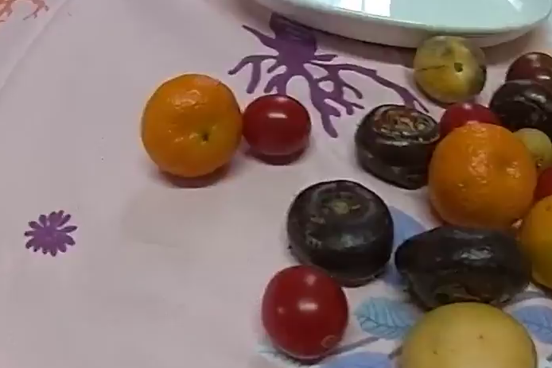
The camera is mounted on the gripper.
If the robot exchanged the positions of the red tomato at pixel (304, 304) and the yellow round fruit at pixel (467, 362), would the yellow round fruit at pixel (467, 362) appear on the right or left of the red tomato at pixel (304, 304)?
Left
A horizontal scan of the image sees the red tomato at pixel (304, 304) before the yellow round fruit at pixel (467, 362). At which edge, right or left, does the scan finish?
Right
Zoomed in at the top of this image and scrolling down, which of the red tomato at pixel (304, 304) or the yellow round fruit at pixel (467, 362) comes into view first?
The red tomato
If this picture were rotated 90 degrees clockwise, which of the yellow round fruit at pixel (467, 362) or the red tomato at pixel (304, 304) would be further left?
The yellow round fruit
